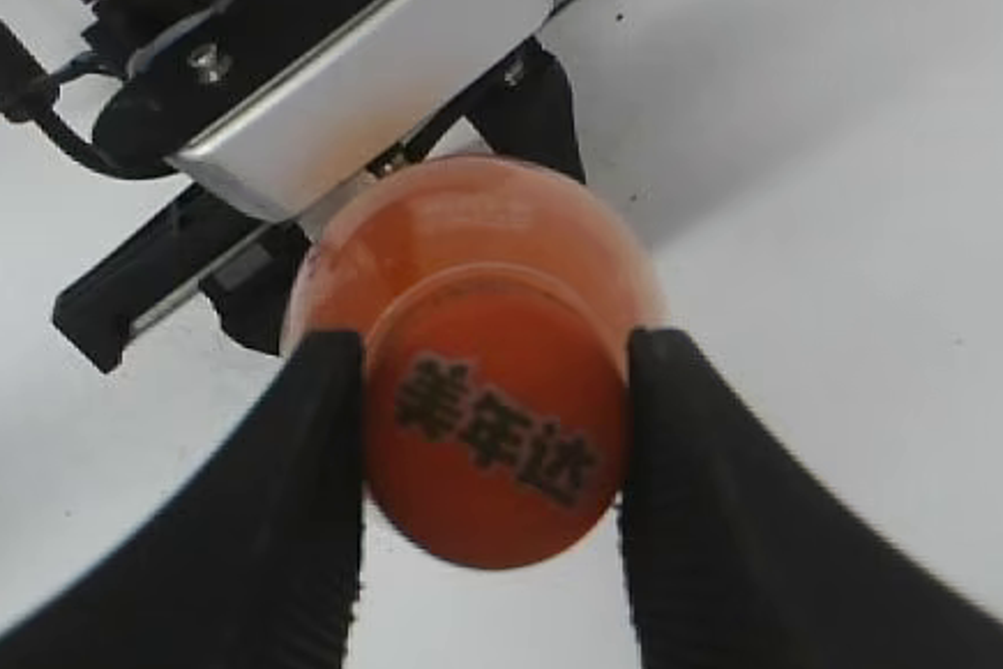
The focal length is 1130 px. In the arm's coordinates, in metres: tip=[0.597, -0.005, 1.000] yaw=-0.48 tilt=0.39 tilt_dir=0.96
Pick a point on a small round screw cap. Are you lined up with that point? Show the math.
Small round screw cap: pixel (494, 448)
Spot straight below the gripper: (499, 418)
Error right in the picture ≈ -0.002 m
Error up in the picture ≈ -0.001 m
Picture right, in the arm's axes = (cos(yaw), sin(yaw)) = (cos(-0.48), sin(-0.48)) = (0.887, -0.462)
Picture up, in the arm's axes = (-sin(yaw), cos(yaw)) = (0.462, 0.887)
Move = error right × picture right + error up × picture up = -0.002 × (0.887, -0.462) + (-0.001) × (0.462, 0.887) = (-0.002, 0.000) m
Goal = tip + move = (0.597, -0.005) + (-0.002, 0.000) = (0.595, -0.005) m
Distance to move = √((-0.002)² + 0.000²) = 0.002 m
Lined up (within 0.02 m)? 0.002 < 0.02, so yes
